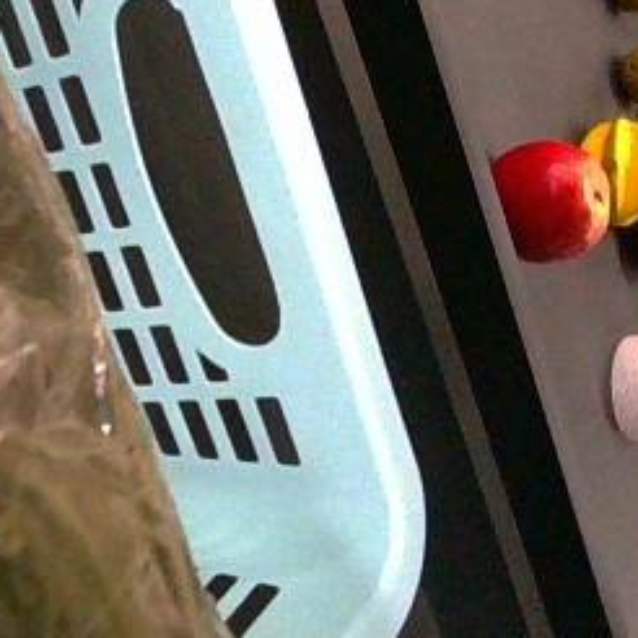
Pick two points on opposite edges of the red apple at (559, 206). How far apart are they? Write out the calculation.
True span ≈ 9.4 cm
Opposite edges: (539, 142), (575, 255)
Span in pixels = √((575 − 539)² + (255 − 142)²) = 119 px
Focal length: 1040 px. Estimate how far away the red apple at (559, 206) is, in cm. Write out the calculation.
Depth = focal length × true span ÷ span in pixels = 1040 × 9.4 ÷ 119 = 82.2 cm
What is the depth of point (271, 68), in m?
0.29
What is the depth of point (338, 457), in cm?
32.3
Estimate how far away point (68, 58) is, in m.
0.31
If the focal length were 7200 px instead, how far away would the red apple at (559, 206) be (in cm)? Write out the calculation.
Depth = focal length × true span ÷ span in pixels = 7200 × 9.4 ÷ 119 = 568.7 cm
